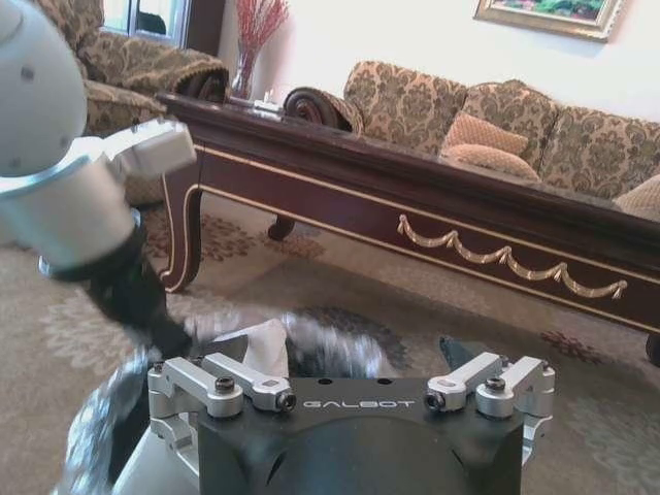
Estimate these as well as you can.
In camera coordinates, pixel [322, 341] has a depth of 0.37 meters.
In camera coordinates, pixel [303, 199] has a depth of 0.93 meters.
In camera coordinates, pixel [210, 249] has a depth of 1.48 meters.
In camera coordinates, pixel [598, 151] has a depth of 2.27 meters.
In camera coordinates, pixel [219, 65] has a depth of 1.75 meters.
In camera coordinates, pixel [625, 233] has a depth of 0.74 meters.
